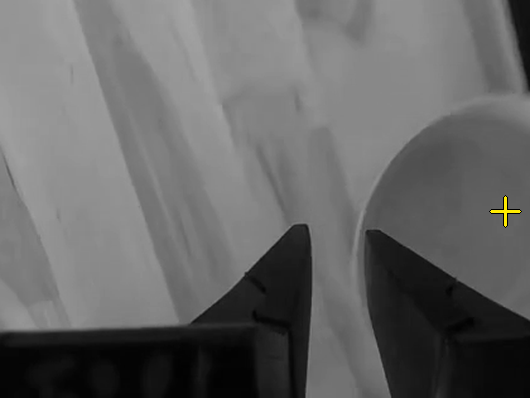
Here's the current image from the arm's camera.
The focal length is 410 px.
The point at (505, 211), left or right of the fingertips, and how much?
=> From here, 8.8 centimeters to the right.
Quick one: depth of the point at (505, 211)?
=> About 20.1 centimeters from the camera.
